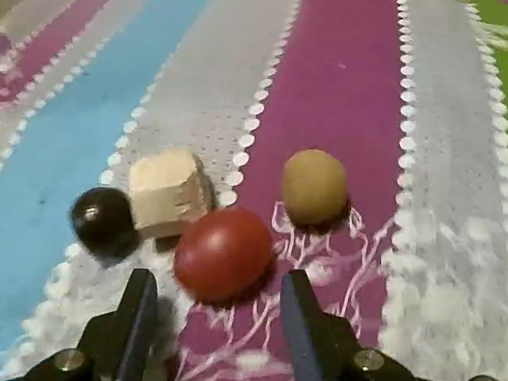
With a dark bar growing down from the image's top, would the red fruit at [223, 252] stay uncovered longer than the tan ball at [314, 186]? Yes.
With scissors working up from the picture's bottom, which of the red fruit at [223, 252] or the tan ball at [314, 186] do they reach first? The red fruit.
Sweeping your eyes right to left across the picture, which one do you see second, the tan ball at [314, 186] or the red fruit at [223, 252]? The red fruit.
